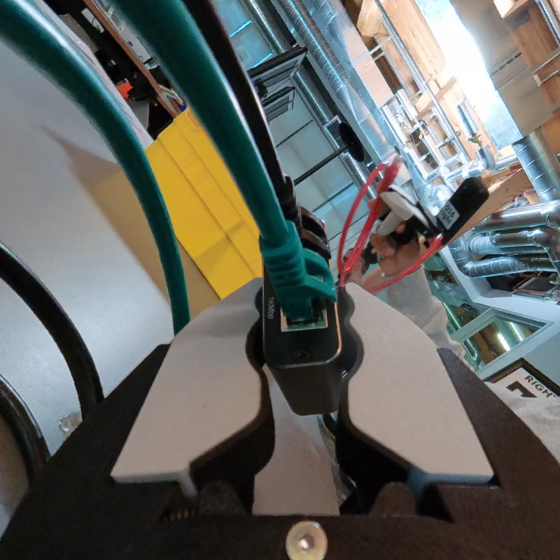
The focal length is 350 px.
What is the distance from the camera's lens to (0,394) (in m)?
0.111

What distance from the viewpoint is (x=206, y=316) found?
0.349 ft

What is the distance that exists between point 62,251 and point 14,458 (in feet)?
0.403

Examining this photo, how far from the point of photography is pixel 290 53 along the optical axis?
3.783 ft

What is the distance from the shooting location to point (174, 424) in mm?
72

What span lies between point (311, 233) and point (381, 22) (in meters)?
5.631

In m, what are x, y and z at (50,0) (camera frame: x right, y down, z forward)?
(-1.235, -1.512, 2.187)

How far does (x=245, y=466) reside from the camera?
6.9 centimetres

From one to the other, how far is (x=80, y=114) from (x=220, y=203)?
0.174m

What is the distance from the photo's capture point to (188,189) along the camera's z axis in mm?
418

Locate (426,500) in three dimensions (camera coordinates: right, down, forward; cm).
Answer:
(2.7, 4.1, 5.8)

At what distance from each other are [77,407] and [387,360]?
12.0 centimetres

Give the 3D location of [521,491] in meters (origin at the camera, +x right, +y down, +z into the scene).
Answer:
(0.042, 0.037, 0.053)

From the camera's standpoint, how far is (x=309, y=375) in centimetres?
9.4

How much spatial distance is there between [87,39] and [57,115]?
3.028 meters

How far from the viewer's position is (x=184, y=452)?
6.6 centimetres

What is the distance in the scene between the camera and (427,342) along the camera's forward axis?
3.52 inches
